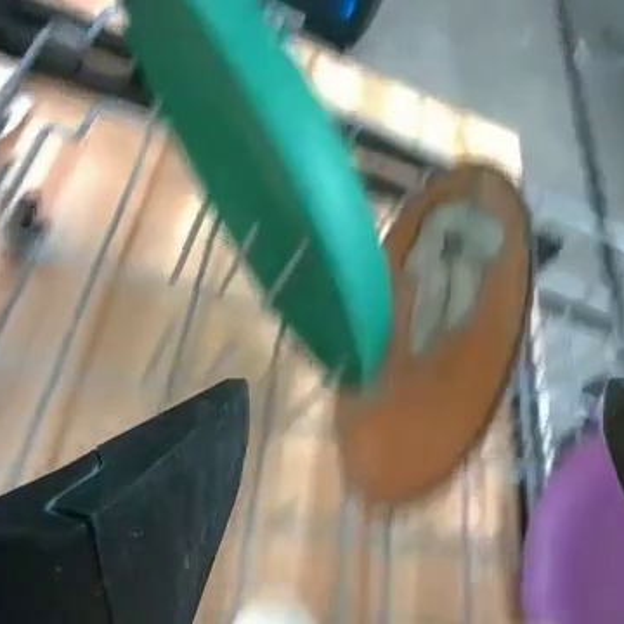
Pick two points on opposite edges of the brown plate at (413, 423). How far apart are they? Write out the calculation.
Physical size ≈ 19.5 cm
Edge pixels: (389, 502), (490, 168)
Size in pixels = √((490 − 389)² + (502 − 168)²) = 349 px
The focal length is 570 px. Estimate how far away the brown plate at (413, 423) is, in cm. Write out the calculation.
Distance from the camera = focal length × physical size / size in pixels = 570 × 19.5 / 349 = 31.8 cm
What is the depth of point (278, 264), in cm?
36.0
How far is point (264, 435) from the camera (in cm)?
40.1
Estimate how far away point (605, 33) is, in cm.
305.9
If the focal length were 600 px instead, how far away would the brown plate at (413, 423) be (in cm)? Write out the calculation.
Distance from the camera = focal length × physical size / size in pixels = 600 × 19.5 / 349 = 33.5 cm
